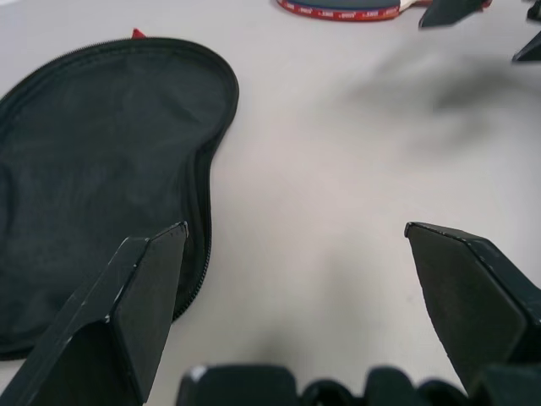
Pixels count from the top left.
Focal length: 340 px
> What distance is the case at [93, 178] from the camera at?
around 21.0 centimetres
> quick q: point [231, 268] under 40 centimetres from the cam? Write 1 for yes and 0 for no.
1
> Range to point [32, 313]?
around 16.2 centimetres
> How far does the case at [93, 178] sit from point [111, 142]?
around 3.3 centimetres
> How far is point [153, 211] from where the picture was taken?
around 19.4 centimetres
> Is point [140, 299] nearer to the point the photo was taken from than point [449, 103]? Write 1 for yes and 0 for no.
1
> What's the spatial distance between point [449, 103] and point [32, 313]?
around 30.5 centimetres
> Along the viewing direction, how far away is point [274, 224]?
around 19.3 centimetres
